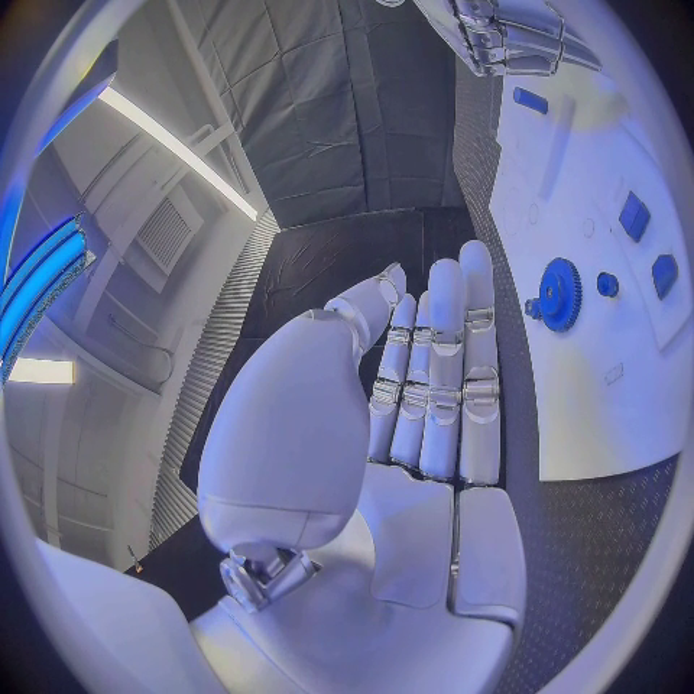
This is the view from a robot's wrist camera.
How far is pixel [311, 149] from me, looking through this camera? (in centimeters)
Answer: Roughly 92.3 cm.
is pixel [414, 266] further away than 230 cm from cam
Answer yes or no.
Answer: no
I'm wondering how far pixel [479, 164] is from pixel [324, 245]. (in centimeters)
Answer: About 97.4 cm, straight-line.
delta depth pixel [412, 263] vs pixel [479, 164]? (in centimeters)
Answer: 62.4 cm, approximately.
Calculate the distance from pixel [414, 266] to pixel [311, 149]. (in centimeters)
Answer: Close to 81.9 cm.
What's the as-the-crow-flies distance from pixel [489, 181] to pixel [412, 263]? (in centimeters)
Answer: Looks like 66.5 cm.
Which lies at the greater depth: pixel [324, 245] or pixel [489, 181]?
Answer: Looks like pixel [324, 245].
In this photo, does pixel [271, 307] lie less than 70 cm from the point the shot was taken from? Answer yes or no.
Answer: no
